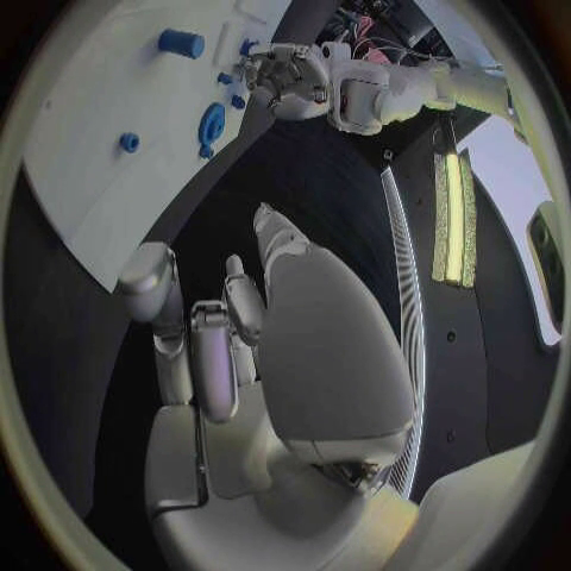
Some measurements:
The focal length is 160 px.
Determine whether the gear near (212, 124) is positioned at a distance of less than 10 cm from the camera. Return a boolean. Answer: false
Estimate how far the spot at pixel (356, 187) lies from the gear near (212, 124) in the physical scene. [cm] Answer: 186.2 cm
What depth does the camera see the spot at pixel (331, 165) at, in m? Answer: 1.463 m
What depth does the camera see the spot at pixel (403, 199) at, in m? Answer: 1.820 m
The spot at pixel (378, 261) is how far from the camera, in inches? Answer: 53.9 in
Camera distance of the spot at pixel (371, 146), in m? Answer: 2.249 m
